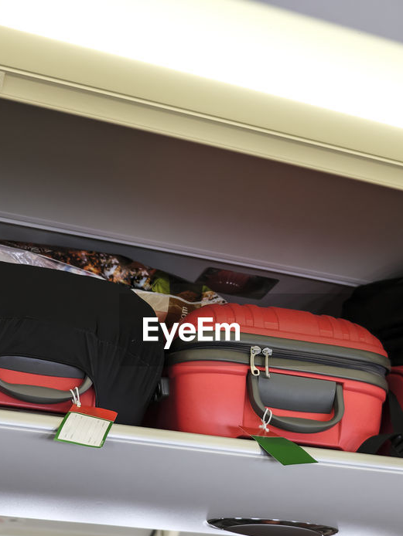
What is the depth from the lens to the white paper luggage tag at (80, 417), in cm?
131.0
